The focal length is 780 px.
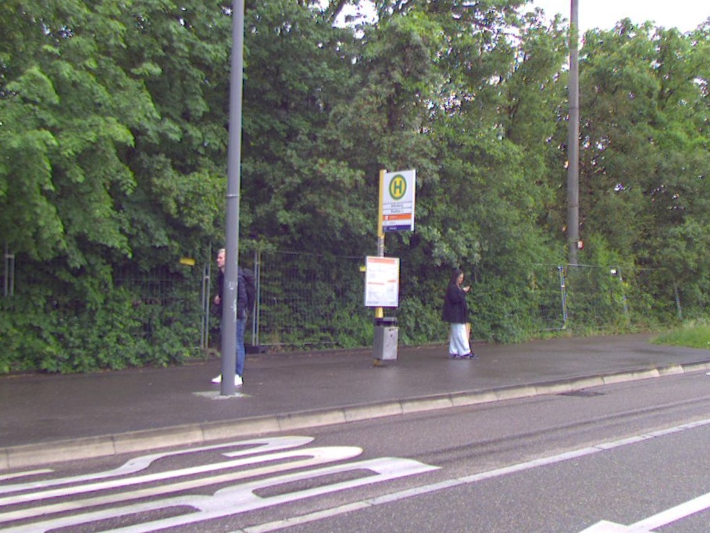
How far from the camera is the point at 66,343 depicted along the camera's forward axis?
12420 millimetres

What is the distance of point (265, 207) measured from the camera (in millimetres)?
14929

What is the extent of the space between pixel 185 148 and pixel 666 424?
9413 mm

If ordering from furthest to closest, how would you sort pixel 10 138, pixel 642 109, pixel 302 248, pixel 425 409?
1. pixel 642 109
2. pixel 302 248
3. pixel 425 409
4. pixel 10 138

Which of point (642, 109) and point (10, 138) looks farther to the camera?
point (642, 109)

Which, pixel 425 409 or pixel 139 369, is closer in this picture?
pixel 425 409

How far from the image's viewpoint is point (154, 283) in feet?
46.6

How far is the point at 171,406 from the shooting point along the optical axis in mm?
8883

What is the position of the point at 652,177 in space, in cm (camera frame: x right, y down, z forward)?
(1113, -322, 2933)

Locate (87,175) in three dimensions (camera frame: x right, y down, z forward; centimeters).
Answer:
(-377, -123, 1086)

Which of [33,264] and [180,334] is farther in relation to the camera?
[180,334]

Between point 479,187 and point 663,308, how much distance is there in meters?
10.3

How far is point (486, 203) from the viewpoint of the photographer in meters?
19.1

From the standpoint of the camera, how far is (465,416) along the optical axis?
966cm

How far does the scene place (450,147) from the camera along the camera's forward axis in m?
18.1

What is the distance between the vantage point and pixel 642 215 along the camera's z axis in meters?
28.0

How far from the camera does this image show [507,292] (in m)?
20.2

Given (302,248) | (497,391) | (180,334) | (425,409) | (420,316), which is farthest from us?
(420,316)

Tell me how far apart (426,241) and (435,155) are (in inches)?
81.4

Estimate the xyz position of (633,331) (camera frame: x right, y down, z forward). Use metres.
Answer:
(8.30, 1.89, 23.21)

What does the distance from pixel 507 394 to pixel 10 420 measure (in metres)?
6.88

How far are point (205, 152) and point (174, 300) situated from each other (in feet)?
11.3

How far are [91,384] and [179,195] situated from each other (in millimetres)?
3735
